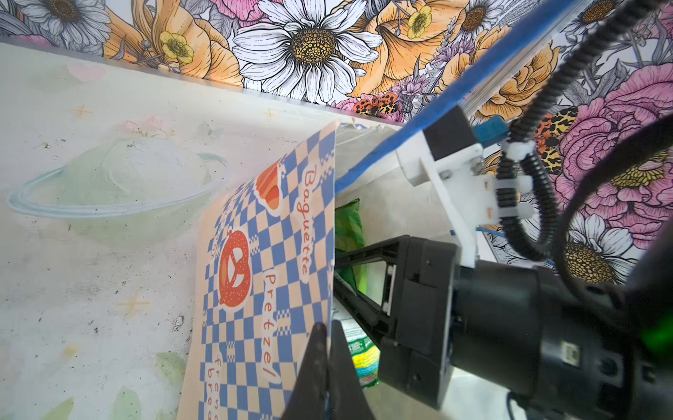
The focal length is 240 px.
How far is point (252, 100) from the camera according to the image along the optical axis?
56.7cm

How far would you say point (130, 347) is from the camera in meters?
0.284

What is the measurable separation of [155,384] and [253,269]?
0.859 ft

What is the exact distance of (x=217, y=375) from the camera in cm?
16.3

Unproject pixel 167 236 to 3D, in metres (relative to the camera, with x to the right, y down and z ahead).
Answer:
(-0.242, 0.048, 0.357)

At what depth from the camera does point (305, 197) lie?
0.116 m

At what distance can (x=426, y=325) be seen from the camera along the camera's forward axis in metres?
0.111

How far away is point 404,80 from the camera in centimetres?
68.0

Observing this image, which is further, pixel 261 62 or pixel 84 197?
pixel 261 62

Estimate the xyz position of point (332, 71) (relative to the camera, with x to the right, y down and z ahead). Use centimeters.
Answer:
(1.2, -31.7, 60.9)

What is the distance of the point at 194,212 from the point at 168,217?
0.037 metres

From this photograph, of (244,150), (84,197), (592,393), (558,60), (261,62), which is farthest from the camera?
(558,60)

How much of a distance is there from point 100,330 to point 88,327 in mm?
12

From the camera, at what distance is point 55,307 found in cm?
27.5

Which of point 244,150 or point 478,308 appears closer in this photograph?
point 478,308

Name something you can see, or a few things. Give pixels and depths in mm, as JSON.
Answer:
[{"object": "paper bag", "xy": [255, 277], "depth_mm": 143}]

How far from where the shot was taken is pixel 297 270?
4.37 inches

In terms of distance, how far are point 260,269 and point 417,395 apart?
9.8 cm
